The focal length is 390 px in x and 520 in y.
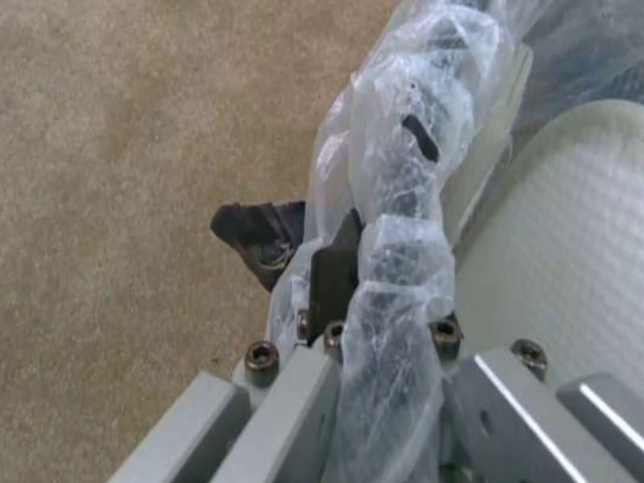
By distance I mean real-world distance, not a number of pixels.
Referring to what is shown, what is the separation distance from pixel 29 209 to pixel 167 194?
12.1cm

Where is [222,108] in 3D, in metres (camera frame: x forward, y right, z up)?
(0.445, -0.113, 0.113)

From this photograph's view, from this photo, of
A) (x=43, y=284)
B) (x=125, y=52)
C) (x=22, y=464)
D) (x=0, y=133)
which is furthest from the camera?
(x=125, y=52)

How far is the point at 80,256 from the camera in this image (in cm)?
35.7

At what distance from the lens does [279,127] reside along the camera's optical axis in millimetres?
453

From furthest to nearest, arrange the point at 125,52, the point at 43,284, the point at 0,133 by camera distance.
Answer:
1. the point at 125,52
2. the point at 0,133
3. the point at 43,284

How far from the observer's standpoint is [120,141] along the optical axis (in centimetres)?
40.6

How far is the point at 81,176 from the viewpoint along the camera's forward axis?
384 mm

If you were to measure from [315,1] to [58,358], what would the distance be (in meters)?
0.441

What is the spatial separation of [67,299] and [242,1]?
0.343 m

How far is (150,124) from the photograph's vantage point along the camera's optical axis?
16.56 inches

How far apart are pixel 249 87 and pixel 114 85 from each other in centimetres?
14.6

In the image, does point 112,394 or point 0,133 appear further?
point 0,133

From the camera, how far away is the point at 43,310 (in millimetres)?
335

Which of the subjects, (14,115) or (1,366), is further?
(14,115)

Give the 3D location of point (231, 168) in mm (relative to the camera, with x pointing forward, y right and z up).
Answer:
(420, -96, 58)

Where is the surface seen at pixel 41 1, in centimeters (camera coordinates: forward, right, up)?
(45.0, -32.2, 20.6)

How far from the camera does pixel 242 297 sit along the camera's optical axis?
0.373m

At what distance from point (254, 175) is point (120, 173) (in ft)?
0.436

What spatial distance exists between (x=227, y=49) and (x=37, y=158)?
0.221 meters

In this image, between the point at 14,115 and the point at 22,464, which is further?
the point at 14,115

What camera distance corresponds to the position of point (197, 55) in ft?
1.527

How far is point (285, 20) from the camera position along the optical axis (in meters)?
0.515
